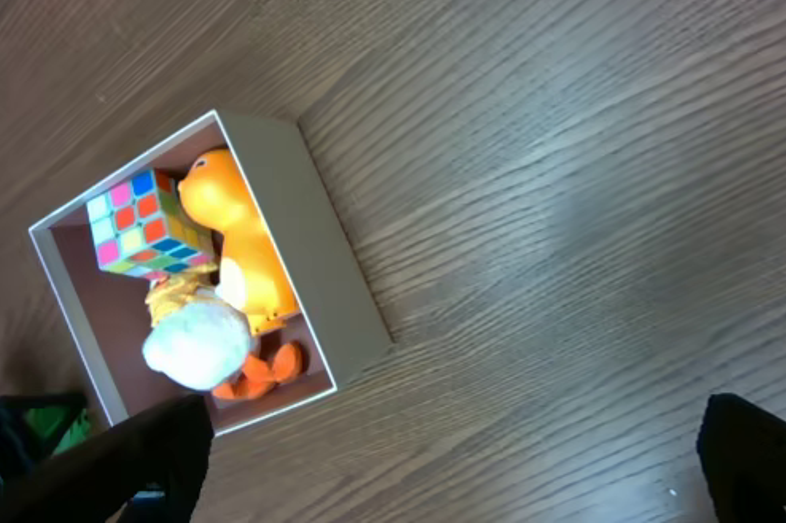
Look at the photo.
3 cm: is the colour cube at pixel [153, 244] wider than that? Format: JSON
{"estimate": true}

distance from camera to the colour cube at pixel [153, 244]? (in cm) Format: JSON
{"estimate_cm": 36.2}

